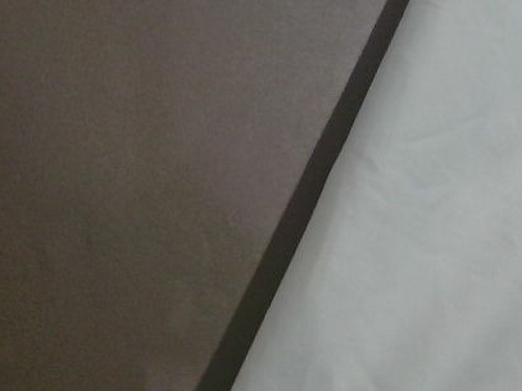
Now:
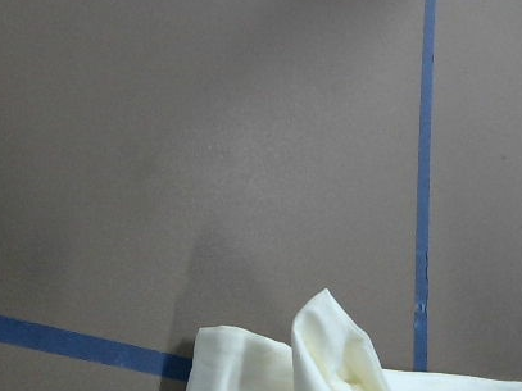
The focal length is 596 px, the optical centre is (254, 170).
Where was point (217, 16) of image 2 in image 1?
out of view
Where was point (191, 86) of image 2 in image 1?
out of view
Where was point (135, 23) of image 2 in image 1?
out of view
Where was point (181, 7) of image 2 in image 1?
out of view
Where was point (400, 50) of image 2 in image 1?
out of view
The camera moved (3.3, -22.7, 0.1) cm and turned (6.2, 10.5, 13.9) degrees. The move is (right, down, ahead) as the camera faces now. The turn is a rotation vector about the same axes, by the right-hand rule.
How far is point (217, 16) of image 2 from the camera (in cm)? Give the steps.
Match in image 1: out of view, so can't triangulate
Depth by eye: about 33.6 cm
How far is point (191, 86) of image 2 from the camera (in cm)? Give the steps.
Match in image 1: out of view, so can't triangulate
Depth by eye: about 31.3 cm
